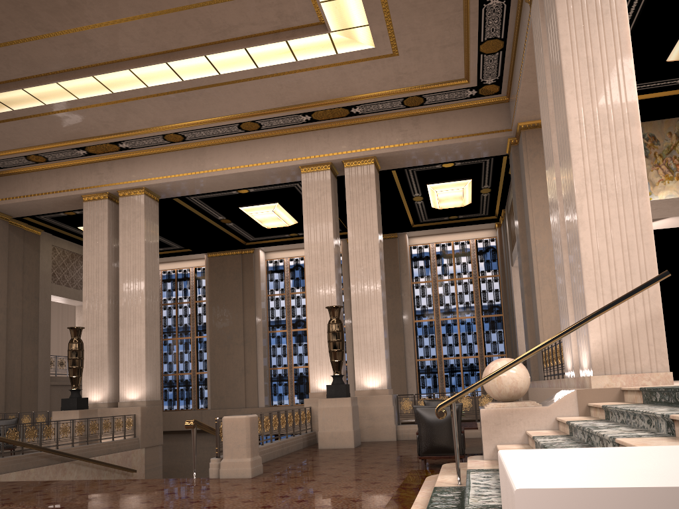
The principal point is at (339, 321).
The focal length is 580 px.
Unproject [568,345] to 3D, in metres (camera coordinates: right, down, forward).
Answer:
(2.78, 0.29, 7.08)

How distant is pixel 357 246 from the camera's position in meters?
13.2

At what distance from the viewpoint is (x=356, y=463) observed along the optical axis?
28.4 feet

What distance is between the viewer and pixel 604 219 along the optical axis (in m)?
5.94

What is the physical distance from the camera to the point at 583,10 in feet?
20.4

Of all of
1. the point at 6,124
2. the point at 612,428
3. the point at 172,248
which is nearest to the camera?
the point at 612,428

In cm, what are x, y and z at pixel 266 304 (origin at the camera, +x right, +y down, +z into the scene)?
(-266, -62, 2125)

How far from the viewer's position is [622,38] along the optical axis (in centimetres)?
610

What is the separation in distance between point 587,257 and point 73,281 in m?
17.2

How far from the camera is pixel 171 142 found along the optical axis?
14.0 m

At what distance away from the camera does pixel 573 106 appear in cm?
613

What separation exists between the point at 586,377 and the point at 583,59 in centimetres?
334

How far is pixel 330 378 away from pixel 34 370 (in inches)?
374

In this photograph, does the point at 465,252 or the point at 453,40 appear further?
the point at 465,252

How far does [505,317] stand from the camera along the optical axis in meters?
18.8

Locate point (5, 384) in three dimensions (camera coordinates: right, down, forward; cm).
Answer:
(-902, 171, 1579)

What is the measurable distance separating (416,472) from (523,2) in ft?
24.6

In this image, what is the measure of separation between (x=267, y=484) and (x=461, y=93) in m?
9.35

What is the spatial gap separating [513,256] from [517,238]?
3.92 meters

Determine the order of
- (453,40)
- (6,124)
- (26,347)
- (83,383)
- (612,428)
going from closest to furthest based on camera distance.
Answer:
1. (612,428)
2. (453,40)
3. (6,124)
4. (83,383)
5. (26,347)

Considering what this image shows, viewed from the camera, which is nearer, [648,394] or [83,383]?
[648,394]

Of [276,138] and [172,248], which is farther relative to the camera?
[172,248]

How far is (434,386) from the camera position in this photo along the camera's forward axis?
1970 cm
